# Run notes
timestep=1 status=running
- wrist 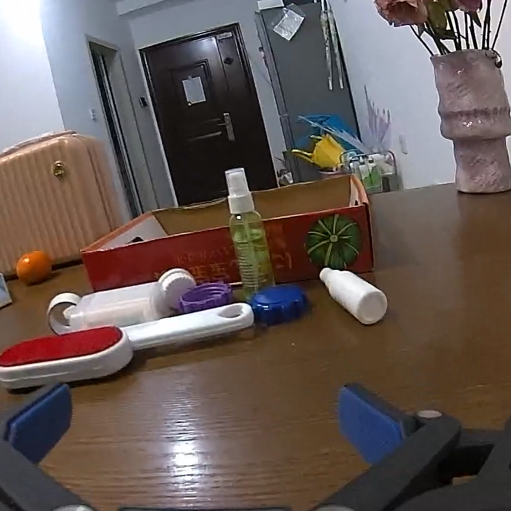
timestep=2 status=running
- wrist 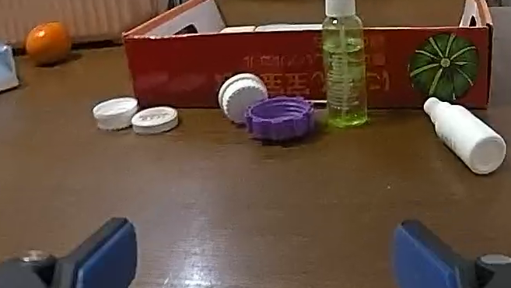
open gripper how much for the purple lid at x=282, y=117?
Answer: 5.7cm
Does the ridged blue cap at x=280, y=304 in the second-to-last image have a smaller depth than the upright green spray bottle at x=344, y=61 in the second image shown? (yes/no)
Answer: Yes
